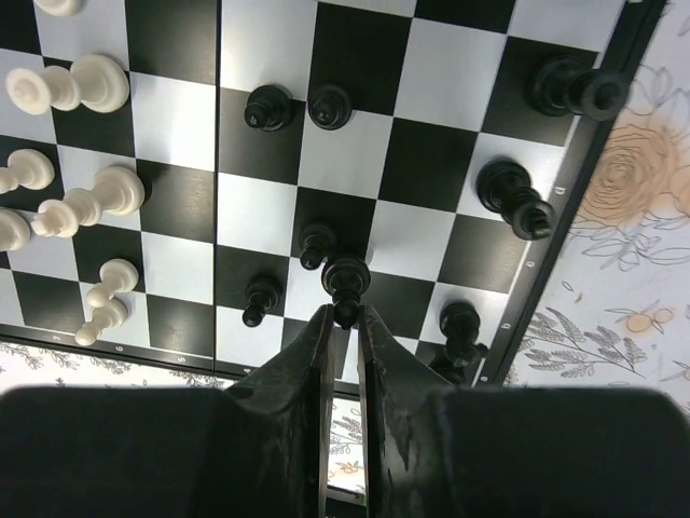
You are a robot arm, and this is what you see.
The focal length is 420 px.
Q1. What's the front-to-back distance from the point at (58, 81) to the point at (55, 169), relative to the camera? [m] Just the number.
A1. 0.044

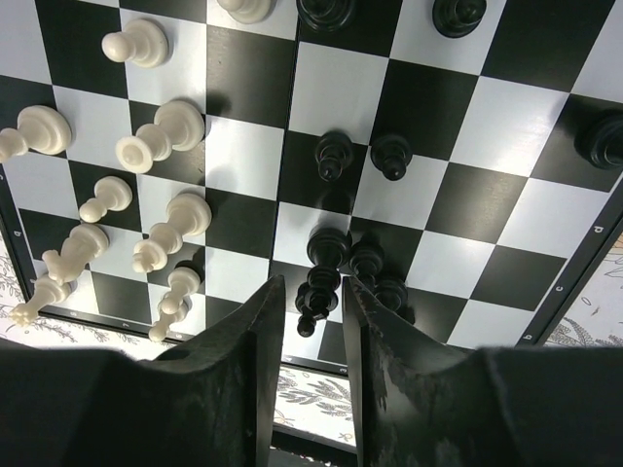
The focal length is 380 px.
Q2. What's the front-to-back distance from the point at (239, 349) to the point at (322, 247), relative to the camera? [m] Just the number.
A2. 0.086

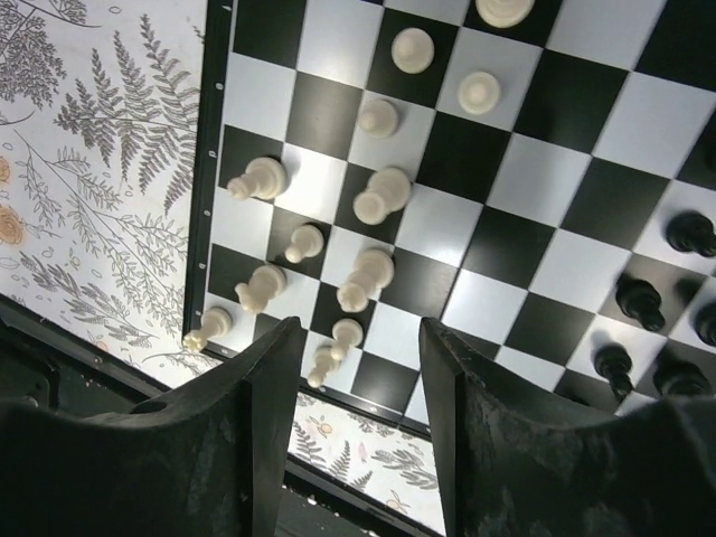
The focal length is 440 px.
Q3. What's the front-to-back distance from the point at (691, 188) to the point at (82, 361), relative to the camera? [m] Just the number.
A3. 0.165

